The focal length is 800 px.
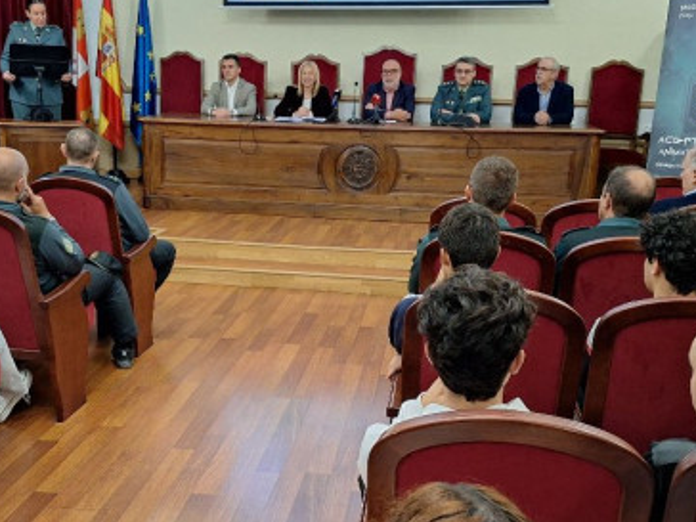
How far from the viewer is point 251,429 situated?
3062 mm

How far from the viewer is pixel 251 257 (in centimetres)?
548

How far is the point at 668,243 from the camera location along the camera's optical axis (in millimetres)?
2179

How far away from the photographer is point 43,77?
718 cm

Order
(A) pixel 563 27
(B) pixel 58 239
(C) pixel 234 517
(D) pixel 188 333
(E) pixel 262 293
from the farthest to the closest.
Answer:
(A) pixel 563 27
(E) pixel 262 293
(D) pixel 188 333
(B) pixel 58 239
(C) pixel 234 517

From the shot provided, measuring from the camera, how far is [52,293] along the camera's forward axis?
2.91 m

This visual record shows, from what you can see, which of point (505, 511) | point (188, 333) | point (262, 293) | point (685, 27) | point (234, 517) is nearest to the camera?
point (505, 511)

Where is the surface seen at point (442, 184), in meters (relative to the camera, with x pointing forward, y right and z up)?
(6.61, 0.76, 0.62)

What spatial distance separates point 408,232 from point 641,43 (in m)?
3.26

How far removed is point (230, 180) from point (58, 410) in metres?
3.96

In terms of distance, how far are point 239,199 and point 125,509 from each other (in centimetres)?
454

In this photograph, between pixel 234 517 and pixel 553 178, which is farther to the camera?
pixel 553 178

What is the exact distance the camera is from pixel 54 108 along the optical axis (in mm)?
7327

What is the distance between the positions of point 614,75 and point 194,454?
6265 millimetres

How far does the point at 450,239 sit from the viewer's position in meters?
2.13

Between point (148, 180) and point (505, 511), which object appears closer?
point (505, 511)

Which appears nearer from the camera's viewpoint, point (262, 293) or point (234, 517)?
point (234, 517)

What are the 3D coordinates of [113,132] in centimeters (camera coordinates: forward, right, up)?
(774, -231, 126)

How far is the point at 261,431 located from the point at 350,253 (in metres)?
2.54

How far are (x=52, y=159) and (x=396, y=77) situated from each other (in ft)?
10.1

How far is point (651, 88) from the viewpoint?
780 cm

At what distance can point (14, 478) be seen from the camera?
2590 millimetres

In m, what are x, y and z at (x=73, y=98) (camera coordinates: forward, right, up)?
(8.03, -2.81, 1.66)
